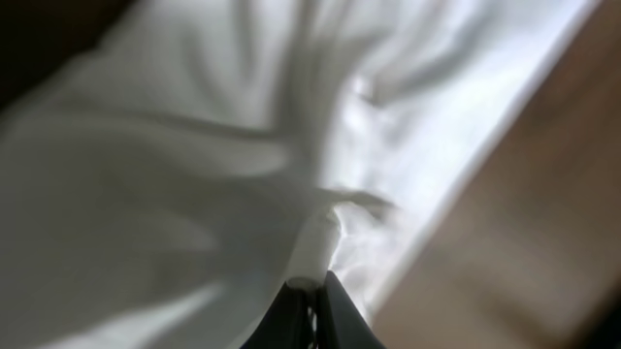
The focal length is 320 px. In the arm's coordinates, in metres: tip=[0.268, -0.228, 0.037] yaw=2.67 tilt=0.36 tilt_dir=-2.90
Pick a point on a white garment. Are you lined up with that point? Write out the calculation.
White garment: at (245, 106)
Going straight down, the gripper lands at: (283, 231)
Gap right in the image ≈ -0.014 m
Gap up in the image ≈ 0.052 m
Image right, in the arm's axes = (cos(yaw), sin(yaw)) = (cos(2.67), sin(2.67)) = (-0.891, 0.454)
Image up, in the arm's axes = (-sin(yaw), cos(yaw)) = (-0.454, -0.891)
Move = gap right · image right + gap up · image up = -0.014 · (-0.891, 0.454) + 0.052 · (-0.454, -0.891) = (-0.011, -0.053) m
New position = tip + move = (0.268, -0.228) + (-0.011, -0.053) = (0.257, -0.281) m
Length of the move = √((-0.011)² + (-0.053)²) = 0.054 m
Lined up (within 0.02 m)? 0.054 ≥ 0.02, so no
